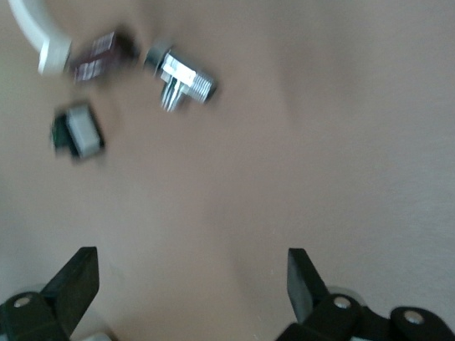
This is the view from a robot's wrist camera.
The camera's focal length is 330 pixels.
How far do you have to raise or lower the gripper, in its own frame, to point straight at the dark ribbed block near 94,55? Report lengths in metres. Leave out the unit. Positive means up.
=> 0.126
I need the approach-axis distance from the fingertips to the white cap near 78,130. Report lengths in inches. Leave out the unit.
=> 5.7
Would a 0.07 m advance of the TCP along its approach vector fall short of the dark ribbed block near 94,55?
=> Yep
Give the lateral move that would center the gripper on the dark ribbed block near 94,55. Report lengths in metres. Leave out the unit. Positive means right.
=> -0.088
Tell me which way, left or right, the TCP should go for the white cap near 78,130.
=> left
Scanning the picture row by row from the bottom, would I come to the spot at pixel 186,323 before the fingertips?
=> Yep
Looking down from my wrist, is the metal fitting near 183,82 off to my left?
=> Yep
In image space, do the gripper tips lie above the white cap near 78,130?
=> Nope
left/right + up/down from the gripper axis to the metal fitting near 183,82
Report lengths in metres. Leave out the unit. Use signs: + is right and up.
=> (-0.012, 0.101)
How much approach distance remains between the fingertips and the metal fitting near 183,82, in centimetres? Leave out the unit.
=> 8.9
